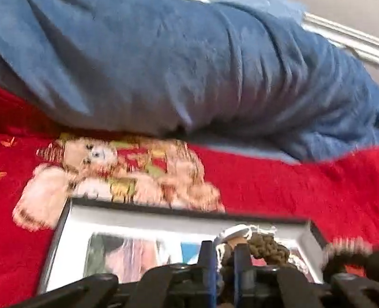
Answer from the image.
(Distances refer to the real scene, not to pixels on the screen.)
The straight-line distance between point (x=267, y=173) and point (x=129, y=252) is 14.1 inches.
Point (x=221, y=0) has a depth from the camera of 42.6 inches.
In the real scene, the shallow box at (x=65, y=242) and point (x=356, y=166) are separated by 23.0 inches, point to point.
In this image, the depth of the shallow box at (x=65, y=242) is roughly 14.2 inches.
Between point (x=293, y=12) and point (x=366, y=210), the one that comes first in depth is point (x=366, y=210).
